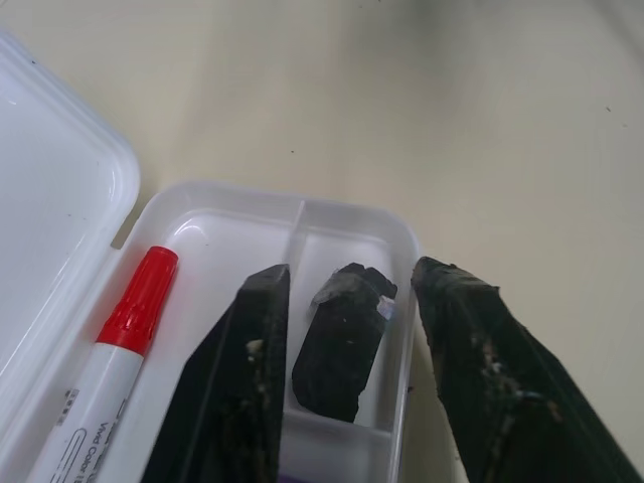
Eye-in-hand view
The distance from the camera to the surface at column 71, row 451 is ten centimetres.
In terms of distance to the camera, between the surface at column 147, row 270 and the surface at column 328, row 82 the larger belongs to the surface at column 328, row 82.
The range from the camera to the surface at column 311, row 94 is eighteen centimetres.
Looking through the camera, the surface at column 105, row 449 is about ten centimetres away.
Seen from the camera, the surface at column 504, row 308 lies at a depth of seven centimetres.
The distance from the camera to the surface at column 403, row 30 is twenty centimetres.
